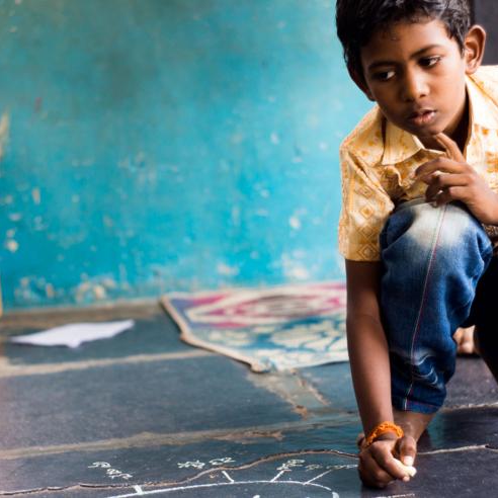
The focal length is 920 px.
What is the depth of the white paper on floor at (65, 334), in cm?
255.3
